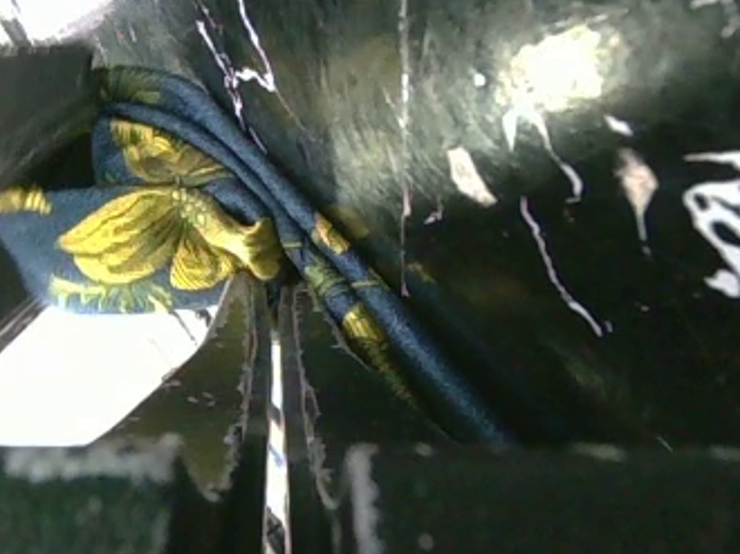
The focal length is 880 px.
How much approach distance remains between the fingertips and the fabric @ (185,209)?

7 mm

Which way to the fabric from the tool tip, left or right?

left

